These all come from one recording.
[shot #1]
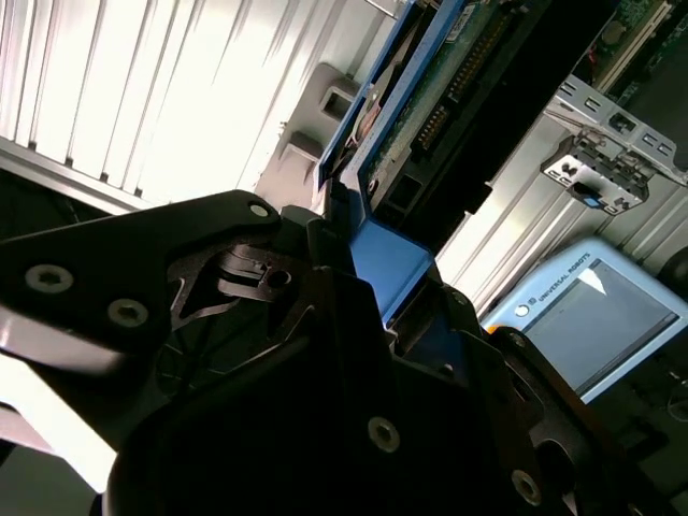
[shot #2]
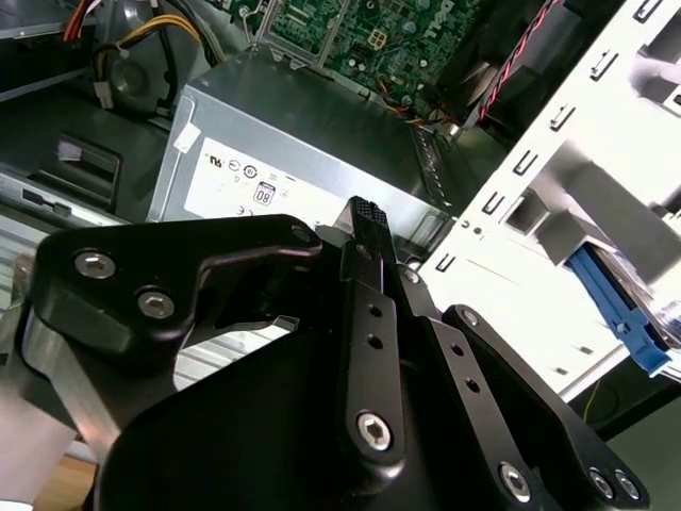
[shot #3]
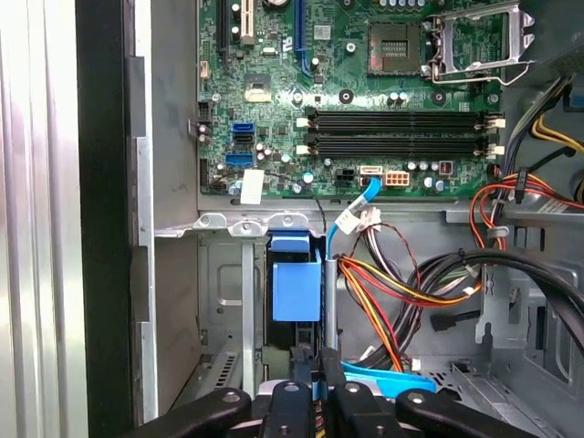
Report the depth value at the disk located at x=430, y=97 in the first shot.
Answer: It's about 12.9 cm away.
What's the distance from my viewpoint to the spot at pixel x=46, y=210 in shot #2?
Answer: Approximately 21.3 cm.
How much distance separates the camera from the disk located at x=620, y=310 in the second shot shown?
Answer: Its depth is about 29.3 cm.
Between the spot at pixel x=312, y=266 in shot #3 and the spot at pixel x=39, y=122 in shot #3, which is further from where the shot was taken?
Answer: It would be the spot at pixel x=39, y=122 in shot #3.
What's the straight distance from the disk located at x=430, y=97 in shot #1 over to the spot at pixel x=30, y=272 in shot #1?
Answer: About 11.1 cm.
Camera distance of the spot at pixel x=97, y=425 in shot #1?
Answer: I'd estimate 6.1 cm.
